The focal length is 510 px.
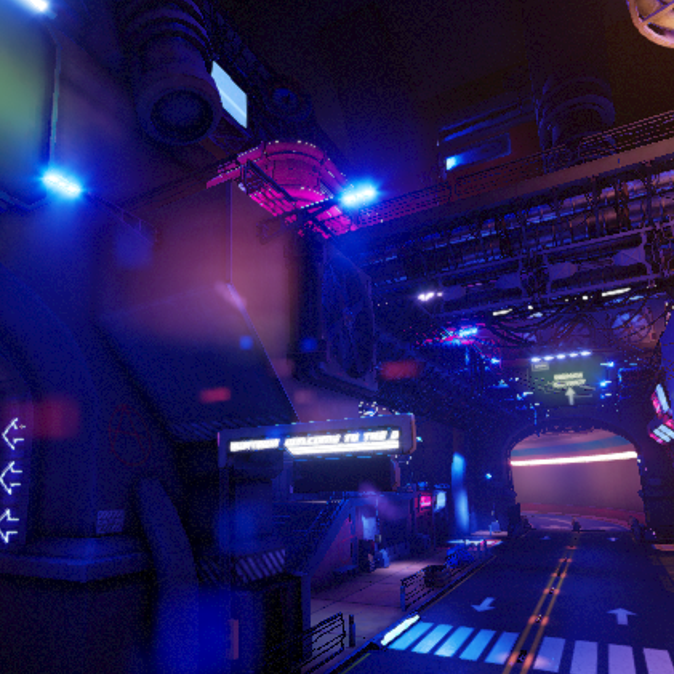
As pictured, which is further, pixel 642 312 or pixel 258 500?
pixel 642 312

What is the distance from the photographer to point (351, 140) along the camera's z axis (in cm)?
8056

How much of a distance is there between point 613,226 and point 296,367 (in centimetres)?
1864

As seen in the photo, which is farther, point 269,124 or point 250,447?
point 269,124

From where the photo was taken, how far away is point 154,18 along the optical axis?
620 inches

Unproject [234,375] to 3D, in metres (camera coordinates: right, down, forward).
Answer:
(-2.90, 1.12, 14.02)

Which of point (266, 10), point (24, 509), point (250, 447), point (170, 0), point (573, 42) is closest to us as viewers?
point (250, 447)

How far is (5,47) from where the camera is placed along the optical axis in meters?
12.9

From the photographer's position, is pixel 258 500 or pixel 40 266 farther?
pixel 258 500

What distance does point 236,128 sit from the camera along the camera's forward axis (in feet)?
171

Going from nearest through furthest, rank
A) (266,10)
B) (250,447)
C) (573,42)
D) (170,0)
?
(250,447) → (170,0) → (573,42) → (266,10)

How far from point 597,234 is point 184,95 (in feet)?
63.4

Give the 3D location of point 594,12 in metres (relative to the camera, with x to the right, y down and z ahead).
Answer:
(29.58, -37.39, 66.60)

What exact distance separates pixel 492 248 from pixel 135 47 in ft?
60.7

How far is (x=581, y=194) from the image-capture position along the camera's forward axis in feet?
82.2

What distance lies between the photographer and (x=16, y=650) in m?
12.7

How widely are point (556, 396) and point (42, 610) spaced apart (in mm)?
53807

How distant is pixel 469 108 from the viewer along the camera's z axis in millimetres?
80352

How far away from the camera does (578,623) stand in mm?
20950

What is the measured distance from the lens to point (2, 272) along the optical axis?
12.5m

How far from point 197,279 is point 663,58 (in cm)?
8581

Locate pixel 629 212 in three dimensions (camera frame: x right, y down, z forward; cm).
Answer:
(1299, -542, 2489)

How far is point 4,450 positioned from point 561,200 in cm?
2521
